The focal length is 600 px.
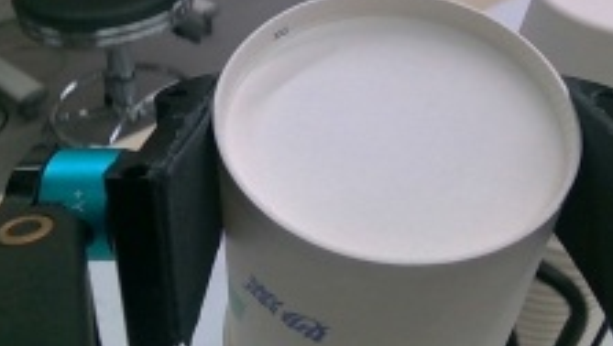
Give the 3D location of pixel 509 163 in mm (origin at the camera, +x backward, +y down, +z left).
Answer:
(-87, -1, -30)

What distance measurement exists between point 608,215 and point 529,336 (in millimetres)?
166

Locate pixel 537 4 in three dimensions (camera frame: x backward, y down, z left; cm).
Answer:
(-18.1, -5.4, -7.3)

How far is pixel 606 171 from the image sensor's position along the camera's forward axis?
8.5 centimetres

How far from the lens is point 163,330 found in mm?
83

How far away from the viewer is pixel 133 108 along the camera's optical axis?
140.5 centimetres

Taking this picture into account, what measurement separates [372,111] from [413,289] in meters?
0.029

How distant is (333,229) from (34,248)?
0.117ft

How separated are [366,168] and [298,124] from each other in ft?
0.043

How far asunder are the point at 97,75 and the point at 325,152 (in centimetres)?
158.4

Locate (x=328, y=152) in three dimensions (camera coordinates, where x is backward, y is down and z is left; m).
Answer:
(-0.088, -0.003, -0.003)

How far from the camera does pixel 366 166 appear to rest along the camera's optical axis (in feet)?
0.284

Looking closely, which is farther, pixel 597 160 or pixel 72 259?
pixel 597 160

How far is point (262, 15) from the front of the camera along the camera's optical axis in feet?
6.190

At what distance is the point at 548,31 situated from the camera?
0.581 feet

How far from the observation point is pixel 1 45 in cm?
170.6

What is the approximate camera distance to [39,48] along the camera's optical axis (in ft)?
5.542

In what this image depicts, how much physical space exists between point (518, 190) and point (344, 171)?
2.5cm

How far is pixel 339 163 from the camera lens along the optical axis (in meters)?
0.087
